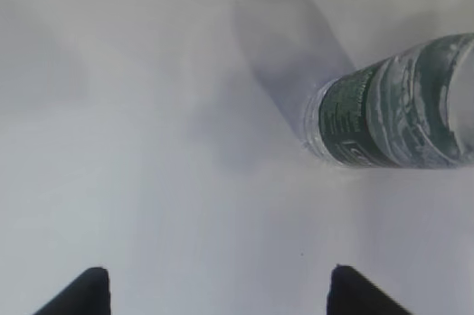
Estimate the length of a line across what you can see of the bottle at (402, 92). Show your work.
Actual size: about 5.1 cm
Edge pixels: (402, 53), (402, 167)
Size in the image = 167 - 53 = 114 px
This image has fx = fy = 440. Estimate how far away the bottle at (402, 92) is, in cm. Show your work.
Depth = focal length * actual size / size in the image = 440 * 5.1 / 114 = 19.7 cm
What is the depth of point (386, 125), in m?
0.20
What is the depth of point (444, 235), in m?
0.31
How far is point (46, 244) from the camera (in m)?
0.26
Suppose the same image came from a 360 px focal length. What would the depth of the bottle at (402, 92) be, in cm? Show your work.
Depth = focal length * actual size / size in the image = 360 * 5.1 / 114 = 16.1 cm
